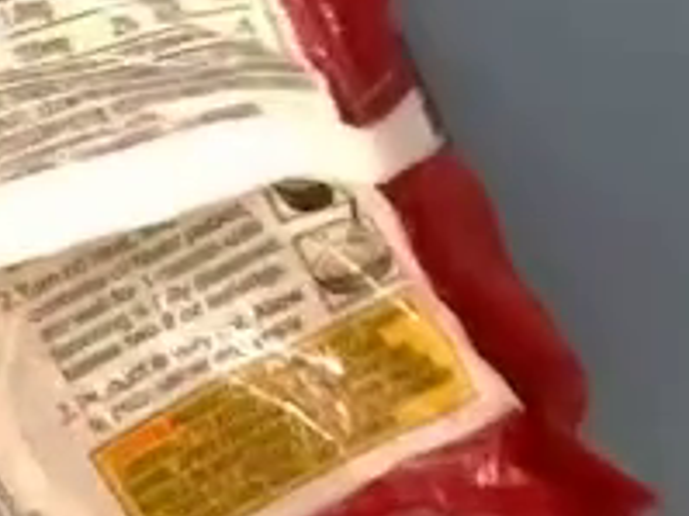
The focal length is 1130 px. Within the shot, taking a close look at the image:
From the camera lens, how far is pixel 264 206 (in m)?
0.12

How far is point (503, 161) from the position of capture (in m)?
0.14

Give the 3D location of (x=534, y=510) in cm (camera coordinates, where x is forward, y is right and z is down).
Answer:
(12.1, 2.1, 2.8)

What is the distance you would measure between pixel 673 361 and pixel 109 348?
70 mm

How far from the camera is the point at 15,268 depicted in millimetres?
112

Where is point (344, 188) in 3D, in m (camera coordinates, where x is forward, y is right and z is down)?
(0.119, 0.000, -0.007)

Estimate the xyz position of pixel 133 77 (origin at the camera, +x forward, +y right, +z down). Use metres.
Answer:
(0.118, -0.022, -0.018)

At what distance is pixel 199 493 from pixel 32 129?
4.0 centimetres

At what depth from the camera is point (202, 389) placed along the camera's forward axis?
114 millimetres

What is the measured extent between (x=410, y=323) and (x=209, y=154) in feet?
0.09

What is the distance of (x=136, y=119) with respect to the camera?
11.6 centimetres

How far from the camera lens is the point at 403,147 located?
4.95 inches

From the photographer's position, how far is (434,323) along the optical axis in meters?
0.12

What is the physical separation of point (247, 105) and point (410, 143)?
19 mm

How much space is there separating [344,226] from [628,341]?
0.04 metres

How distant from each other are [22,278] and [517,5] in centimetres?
7.1

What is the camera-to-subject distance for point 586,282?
14.2 cm

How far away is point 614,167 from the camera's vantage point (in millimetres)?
142
